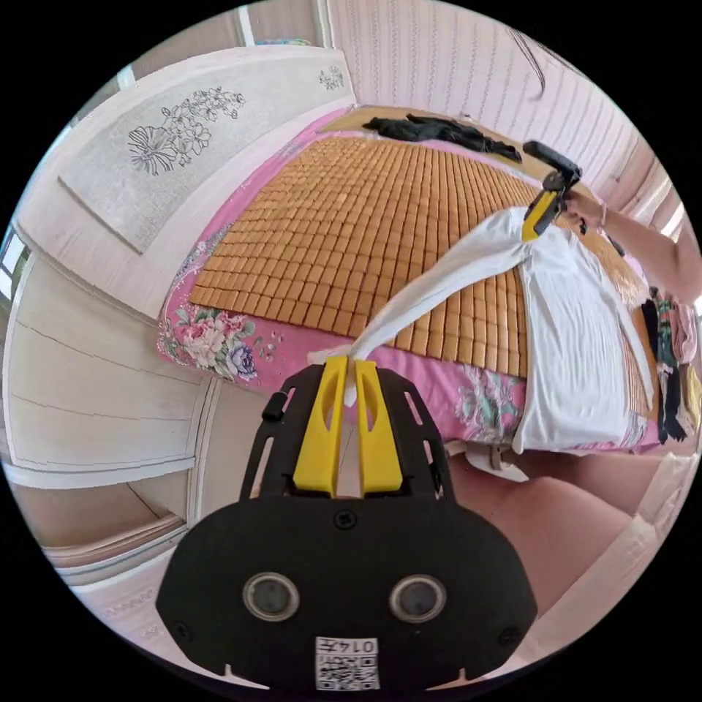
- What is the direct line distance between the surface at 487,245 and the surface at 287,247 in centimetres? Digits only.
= 46.8
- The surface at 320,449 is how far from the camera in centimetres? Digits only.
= 7.0
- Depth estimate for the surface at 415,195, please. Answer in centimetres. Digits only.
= 46.0
